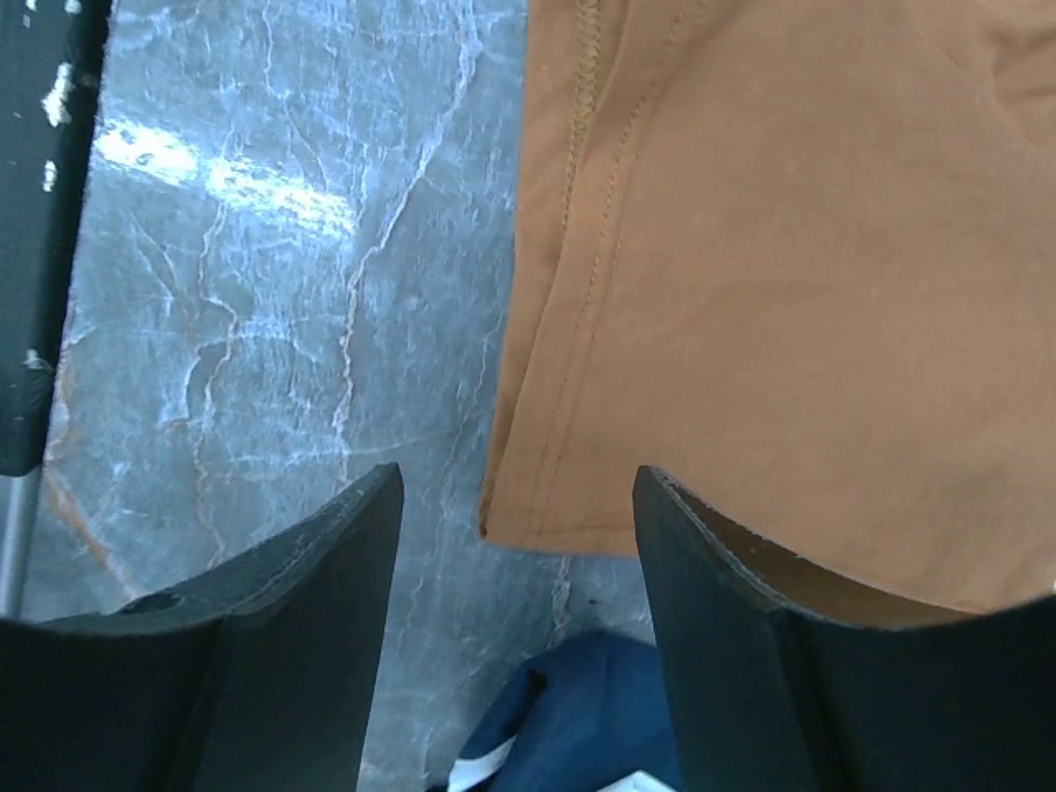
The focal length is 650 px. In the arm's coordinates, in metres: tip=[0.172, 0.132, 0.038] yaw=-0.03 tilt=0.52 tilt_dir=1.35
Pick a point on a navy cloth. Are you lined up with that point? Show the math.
Navy cloth: pixel (584, 708)
Going straight down, the gripper lands at: (504, 434)
Offset right in the picture ~ 0.021 m
Offset up in the picture ~ -0.082 m
Picture right, in the arm's axes = (cos(yaw), sin(yaw)) = (cos(-0.03), sin(-0.03)) = (1.000, -0.030)
Picture up, in the arm's axes = (-sin(yaw), cos(yaw)) = (0.030, 1.000)
Move = offset right * picture right + offset up * picture up = 0.021 * (1.000, -0.030) + (-0.082) * (0.030, 1.000) = (0.019, -0.083) m
Goal = tip + move = (0.172, 0.132) + (0.019, -0.083) = (0.191, 0.049) m
Length of the move = sqrt(0.019**2 + (-0.083)**2) = 0.085 m
Lined up (within 0.02 m)? 0.085 >= 0.02, so no
